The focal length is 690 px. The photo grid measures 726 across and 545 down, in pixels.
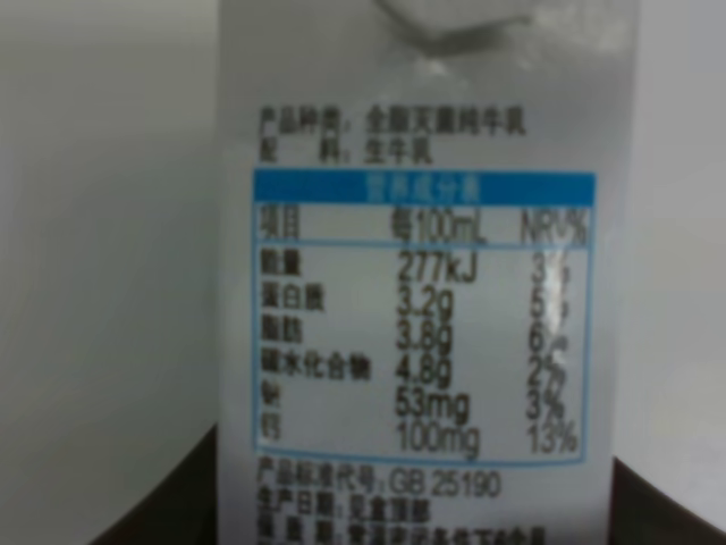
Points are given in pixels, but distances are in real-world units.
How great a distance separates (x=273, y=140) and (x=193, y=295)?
0.091 meters

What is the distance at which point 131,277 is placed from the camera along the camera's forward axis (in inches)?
5.93

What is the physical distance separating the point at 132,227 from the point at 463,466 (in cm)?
10.7

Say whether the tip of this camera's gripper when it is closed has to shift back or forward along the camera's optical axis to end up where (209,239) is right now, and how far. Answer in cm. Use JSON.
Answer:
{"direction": "forward", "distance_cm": 3.3}

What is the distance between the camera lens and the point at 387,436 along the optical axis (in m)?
0.068

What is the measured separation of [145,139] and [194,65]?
0.065 feet

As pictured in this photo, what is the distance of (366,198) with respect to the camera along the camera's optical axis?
66 mm

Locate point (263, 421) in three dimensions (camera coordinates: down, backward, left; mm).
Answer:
(15, -70, 10)

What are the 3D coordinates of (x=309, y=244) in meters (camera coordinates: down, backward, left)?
(-0.003, -0.067, 0.006)

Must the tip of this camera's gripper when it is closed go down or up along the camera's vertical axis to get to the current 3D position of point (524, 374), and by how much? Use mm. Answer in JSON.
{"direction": "up", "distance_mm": 18}

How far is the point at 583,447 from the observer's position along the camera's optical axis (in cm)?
6.8

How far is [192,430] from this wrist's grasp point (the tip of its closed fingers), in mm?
50

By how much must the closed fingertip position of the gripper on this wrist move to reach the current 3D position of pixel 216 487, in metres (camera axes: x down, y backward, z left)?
(-0.004, 0.041, 0.021)

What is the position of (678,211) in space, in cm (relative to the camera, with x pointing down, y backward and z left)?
(-1.5, -16.3, -7.3)

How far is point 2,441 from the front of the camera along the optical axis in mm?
145

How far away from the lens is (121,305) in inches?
5.90

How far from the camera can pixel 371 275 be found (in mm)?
67

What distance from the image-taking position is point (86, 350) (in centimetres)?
14.8

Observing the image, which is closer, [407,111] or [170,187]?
[407,111]

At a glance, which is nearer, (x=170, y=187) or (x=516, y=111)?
(x=516, y=111)

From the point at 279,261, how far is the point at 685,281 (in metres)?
0.125

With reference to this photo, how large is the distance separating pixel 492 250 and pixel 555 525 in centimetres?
2.8

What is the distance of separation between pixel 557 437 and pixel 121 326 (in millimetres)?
108

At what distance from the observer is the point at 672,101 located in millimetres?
165

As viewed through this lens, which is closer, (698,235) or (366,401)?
(366,401)
